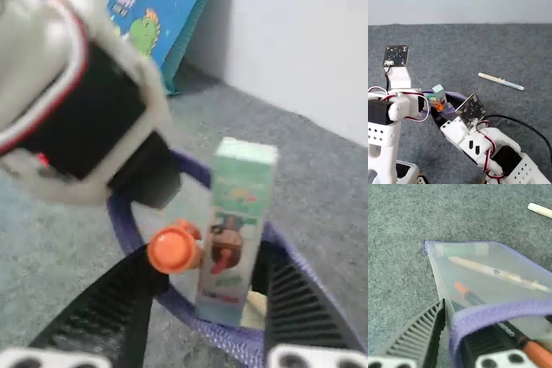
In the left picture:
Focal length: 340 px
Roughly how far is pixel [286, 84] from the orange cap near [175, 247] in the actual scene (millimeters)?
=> 489 mm.
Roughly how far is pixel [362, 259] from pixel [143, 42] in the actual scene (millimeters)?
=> 447 mm.
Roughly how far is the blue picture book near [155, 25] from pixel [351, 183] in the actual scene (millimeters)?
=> 376 mm.
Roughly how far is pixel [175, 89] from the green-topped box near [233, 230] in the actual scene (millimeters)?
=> 497 mm.
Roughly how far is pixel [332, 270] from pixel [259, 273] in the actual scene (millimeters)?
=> 229 mm.
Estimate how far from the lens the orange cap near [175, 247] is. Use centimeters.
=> 10.6 cm.
